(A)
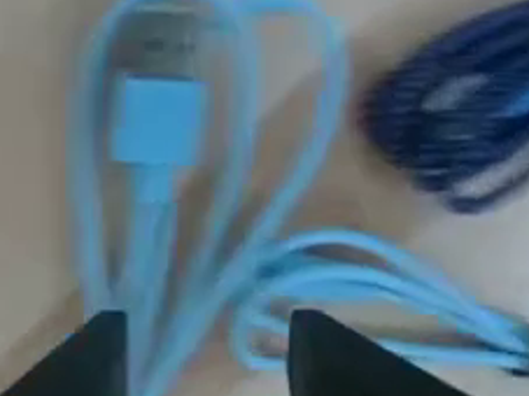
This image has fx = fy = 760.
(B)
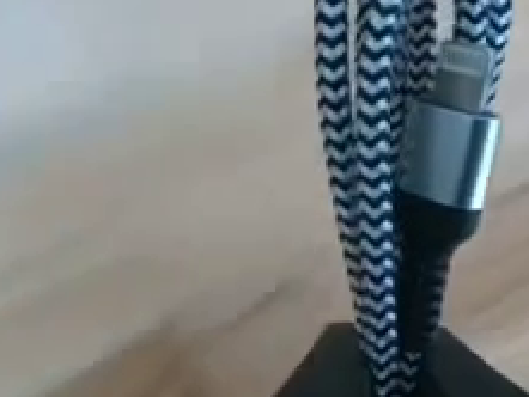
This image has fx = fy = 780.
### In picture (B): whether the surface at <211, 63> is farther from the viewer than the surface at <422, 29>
Yes

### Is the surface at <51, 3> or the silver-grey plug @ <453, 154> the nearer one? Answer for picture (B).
The silver-grey plug @ <453, 154>

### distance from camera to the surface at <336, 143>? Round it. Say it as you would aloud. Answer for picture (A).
Six inches

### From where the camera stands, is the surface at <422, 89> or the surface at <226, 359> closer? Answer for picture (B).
The surface at <422, 89>

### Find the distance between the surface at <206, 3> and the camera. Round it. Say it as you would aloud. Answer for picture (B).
Seven inches

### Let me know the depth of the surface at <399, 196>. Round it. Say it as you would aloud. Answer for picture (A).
Seven inches

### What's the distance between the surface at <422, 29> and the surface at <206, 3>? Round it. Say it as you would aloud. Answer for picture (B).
Three inches

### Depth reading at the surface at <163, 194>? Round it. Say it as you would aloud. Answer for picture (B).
Seven inches

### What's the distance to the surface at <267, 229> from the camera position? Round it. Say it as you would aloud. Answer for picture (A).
Six inches

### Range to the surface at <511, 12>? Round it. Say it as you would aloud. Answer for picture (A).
Seven inches

